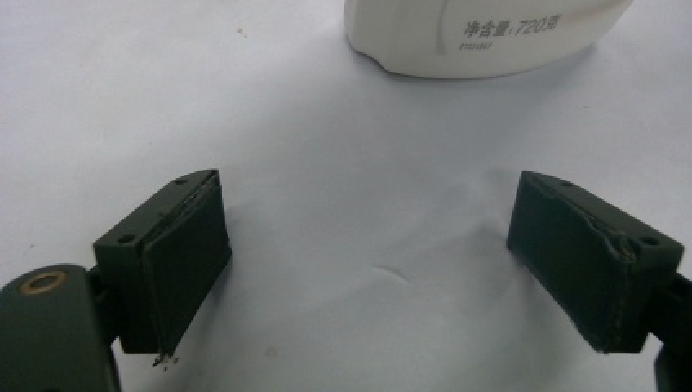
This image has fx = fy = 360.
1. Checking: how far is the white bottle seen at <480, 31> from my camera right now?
106 millimetres
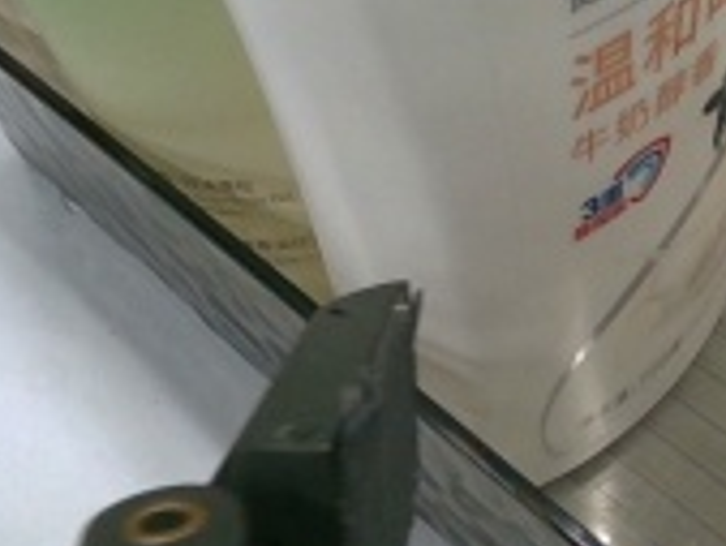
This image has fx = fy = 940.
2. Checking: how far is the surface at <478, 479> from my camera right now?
134 millimetres
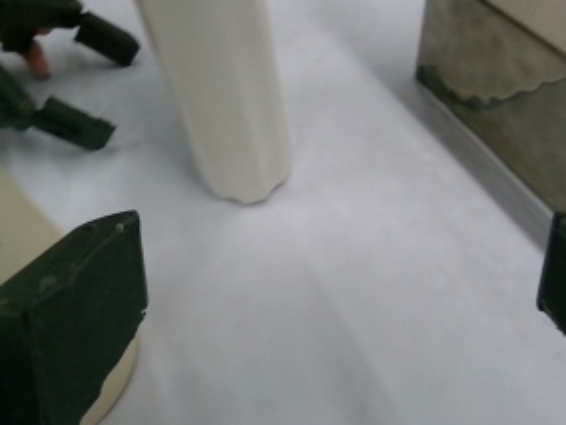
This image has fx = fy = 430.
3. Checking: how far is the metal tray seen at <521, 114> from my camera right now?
207 millimetres
